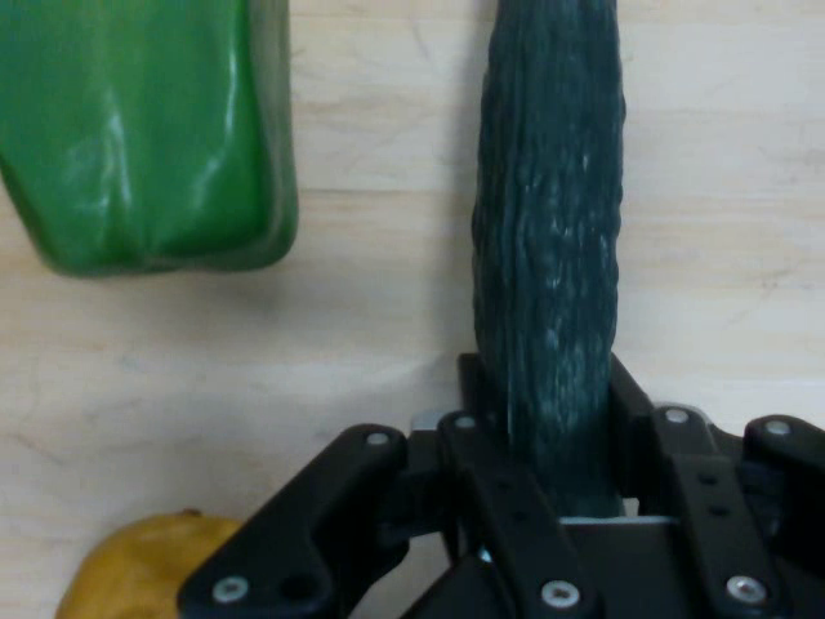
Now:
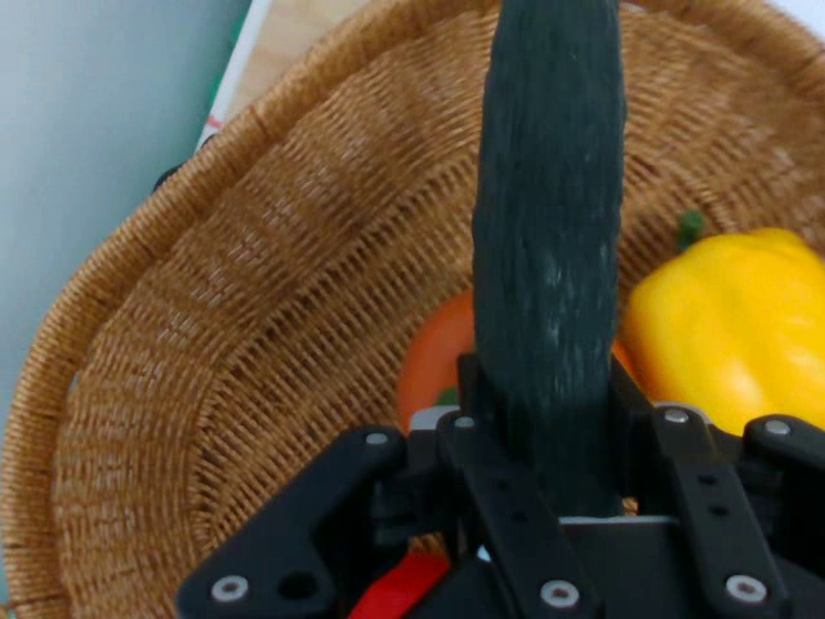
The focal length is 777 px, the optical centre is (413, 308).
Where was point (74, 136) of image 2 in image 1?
out of view
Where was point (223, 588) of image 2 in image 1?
on the gripper
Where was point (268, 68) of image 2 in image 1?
out of view
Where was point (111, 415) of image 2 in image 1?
out of view
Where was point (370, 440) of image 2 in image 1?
on the gripper
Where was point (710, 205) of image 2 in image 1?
out of view
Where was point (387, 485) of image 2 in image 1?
moved
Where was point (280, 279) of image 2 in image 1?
out of view
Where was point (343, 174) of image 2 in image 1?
out of view
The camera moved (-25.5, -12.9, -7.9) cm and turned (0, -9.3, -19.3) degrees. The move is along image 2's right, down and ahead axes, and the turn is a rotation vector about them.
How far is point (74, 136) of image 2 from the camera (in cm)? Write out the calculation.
Same point in image 1: out of view, so can't triangulate
Estimated depth: about 41.6 cm
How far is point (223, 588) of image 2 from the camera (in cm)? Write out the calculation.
Same point in image 1: it moves with the camera, so can't triangulate
Estimated depth: about 10.3 cm
